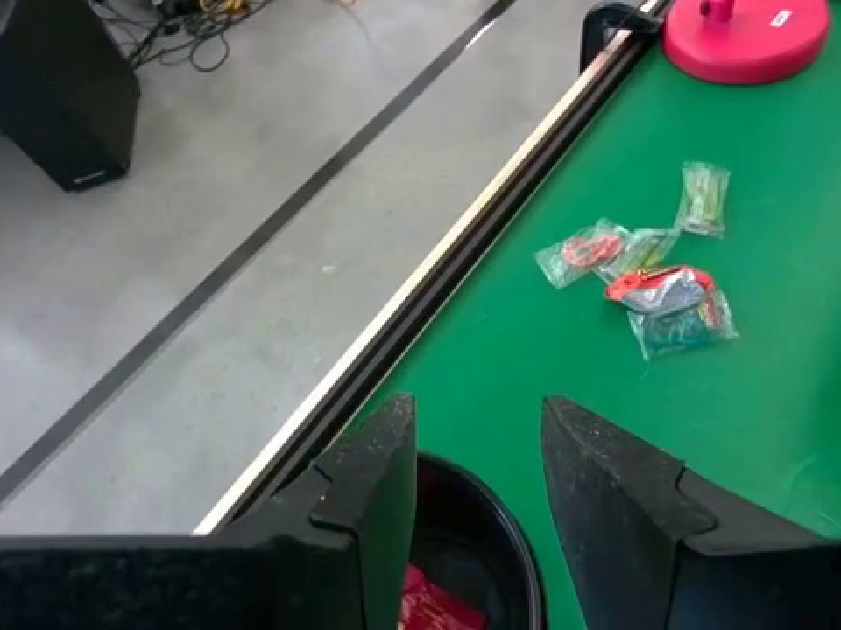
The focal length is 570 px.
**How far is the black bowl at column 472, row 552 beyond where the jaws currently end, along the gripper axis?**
roughly 0.188 m

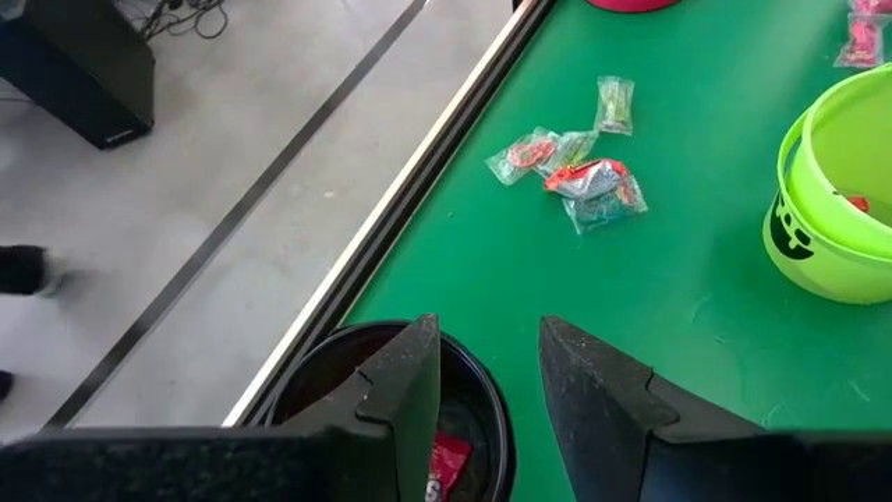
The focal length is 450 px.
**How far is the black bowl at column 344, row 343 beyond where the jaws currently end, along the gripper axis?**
roughly 0.164 m

